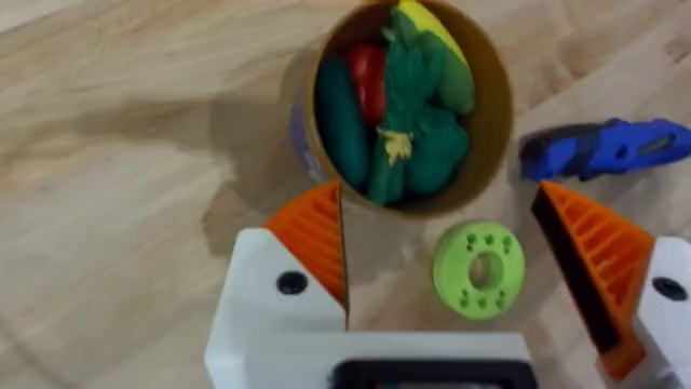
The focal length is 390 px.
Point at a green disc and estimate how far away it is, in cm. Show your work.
Position in the image: (478, 250)
Endpoints: (478, 222), (478, 319)
Size in pixels = 319 − 222 = 97 px
True size ≈ 8.6 cm
Depth = focal length × true size ÷ size in pixels = 390 × 8.6 ÷ 97 = 34.6 cm
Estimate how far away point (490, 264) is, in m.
0.363
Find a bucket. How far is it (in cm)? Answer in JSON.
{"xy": [488, 123], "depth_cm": 27.4}
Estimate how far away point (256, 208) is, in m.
0.302
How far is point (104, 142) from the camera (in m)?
0.270
